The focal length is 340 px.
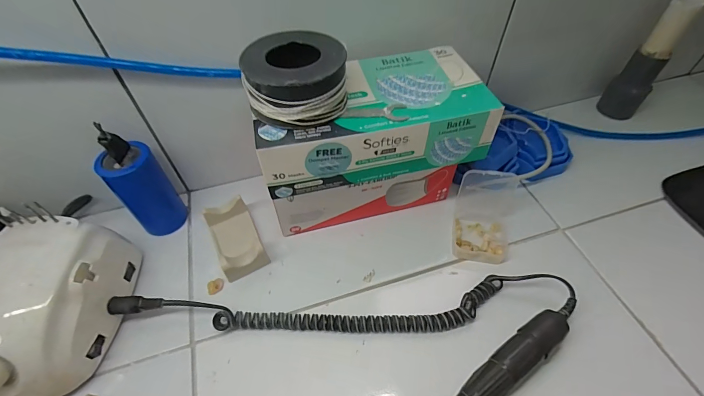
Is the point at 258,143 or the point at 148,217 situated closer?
the point at 258,143

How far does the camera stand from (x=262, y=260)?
37.2cm

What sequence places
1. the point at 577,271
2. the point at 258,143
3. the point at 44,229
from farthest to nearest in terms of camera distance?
the point at 577,271, the point at 44,229, the point at 258,143

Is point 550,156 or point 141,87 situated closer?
point 141,87

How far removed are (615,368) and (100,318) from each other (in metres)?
0.45

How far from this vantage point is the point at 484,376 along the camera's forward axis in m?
0.28

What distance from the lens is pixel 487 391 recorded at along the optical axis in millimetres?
275

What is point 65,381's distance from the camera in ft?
0.93

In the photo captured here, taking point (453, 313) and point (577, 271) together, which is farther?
point (577, 271)

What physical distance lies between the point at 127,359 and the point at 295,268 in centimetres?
17.6

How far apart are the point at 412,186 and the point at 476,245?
95mm

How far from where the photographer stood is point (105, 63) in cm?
29.0

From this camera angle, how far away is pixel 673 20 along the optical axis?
1.326 feet

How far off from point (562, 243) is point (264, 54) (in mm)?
359

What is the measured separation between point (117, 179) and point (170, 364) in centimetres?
18.9

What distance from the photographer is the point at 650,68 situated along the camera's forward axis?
45.2cm

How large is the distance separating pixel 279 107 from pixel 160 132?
0.18 m

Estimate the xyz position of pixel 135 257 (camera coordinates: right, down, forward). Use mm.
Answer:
(-225, 62, 358)

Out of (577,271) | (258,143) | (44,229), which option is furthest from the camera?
(577,271)

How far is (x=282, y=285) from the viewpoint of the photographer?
360 mm

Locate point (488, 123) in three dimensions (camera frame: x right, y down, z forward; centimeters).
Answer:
(12.1, -6.6, 30.5)

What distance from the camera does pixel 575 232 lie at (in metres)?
0.61

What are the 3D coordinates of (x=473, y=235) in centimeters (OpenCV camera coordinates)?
(13.5, 4.2, 38.4)
